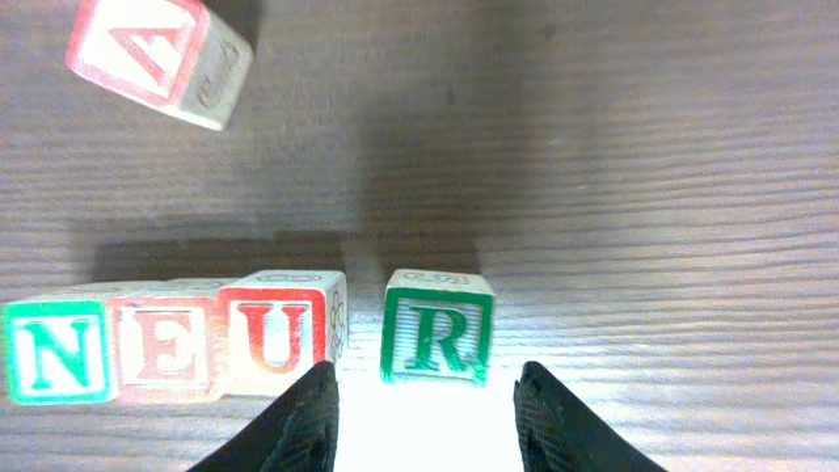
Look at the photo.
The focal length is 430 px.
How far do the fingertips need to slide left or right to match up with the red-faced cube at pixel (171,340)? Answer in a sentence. Taken left-right from the claw, the red-faced cube at pixel (171,340) is located 6.9 centimeters to the left.
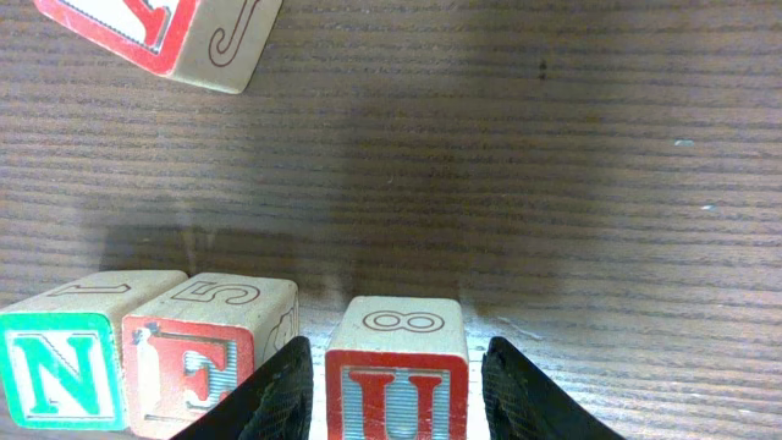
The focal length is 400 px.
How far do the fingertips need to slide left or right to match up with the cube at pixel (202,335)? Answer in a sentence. Taken left-right from the claw, the cube at pixel (202,335) is located 4.0 centimeters to the left.
